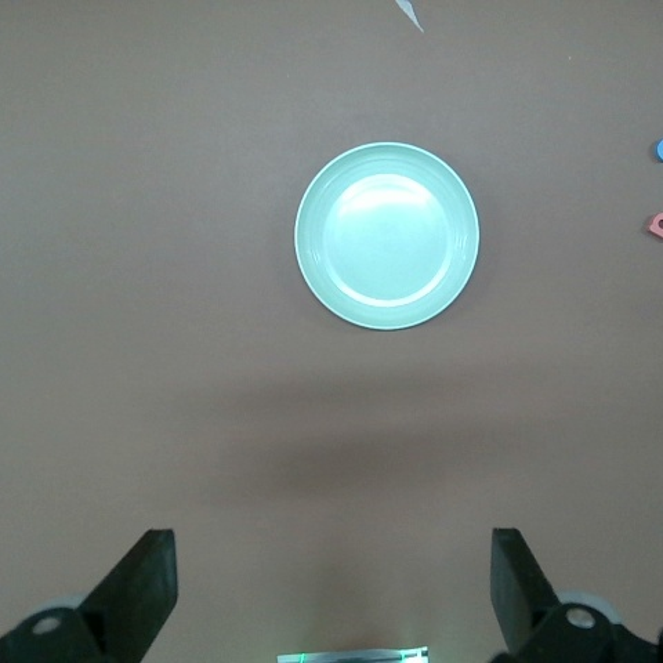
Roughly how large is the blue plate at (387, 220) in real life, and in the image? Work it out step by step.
True size ≈ 19.8 cm
Opposite edges: (373, 328), (400, 143)
Size in pixels = sqrt((400 - 373)^2 + (328 - 143)^2) = 187 px
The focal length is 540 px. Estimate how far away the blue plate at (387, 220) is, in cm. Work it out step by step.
Depth = focal length * true size / size in pixels = 540 * 19.8 / 187 = 57.2 cm
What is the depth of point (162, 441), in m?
0.634
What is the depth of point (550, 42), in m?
0.566
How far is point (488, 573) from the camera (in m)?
0.672
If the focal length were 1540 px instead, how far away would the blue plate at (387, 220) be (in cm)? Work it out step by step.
Depth = focal length * true size / size in pixels = 1540 * 19.8 / 187 = 163.1 cm
